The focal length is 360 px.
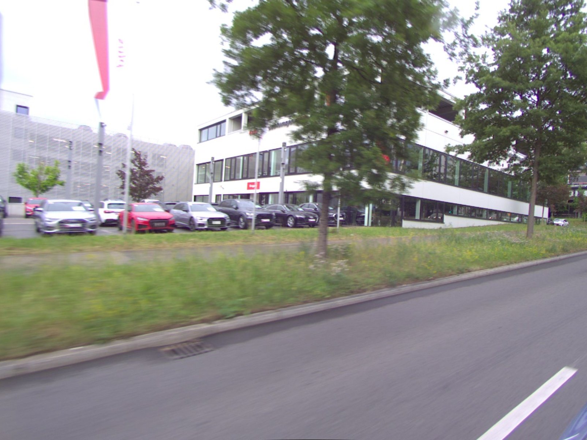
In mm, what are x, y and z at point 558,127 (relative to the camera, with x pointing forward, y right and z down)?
(14891, 11243, -3774)

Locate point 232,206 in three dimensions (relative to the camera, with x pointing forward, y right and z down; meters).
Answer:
(21.61, -3.55, -0.78)

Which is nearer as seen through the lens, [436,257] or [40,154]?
[436,257]

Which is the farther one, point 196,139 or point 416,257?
point 196,139

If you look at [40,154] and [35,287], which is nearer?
[35,287]

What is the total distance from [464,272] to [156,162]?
56.1 metres

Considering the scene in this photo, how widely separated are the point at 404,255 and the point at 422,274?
1627 mm

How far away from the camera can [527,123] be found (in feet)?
54.7

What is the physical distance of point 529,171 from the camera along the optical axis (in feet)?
53.2

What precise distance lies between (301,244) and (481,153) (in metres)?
12.3

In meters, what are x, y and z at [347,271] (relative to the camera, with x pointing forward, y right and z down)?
(7.81, 1.17, 1.07)

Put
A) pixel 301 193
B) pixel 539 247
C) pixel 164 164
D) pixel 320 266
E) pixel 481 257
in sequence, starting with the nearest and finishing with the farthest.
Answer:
1. pixel 320 266
2. pixel 301 193
3. pixel 481 257
4. pixel 539 247
5. pixel 164 164

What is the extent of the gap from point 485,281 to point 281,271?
15.8 feet

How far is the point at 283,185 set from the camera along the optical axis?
27.3 meters

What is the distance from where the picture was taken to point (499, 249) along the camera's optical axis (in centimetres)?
1236

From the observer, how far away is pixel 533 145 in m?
16.7

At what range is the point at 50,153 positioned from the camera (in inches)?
1956

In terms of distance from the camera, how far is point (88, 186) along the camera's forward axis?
52427 mm

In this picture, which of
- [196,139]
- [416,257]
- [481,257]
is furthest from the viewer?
[196,139]

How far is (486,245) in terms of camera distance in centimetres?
1205

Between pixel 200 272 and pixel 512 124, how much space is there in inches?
566

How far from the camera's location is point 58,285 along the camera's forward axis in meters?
5.21

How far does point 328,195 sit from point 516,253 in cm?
760
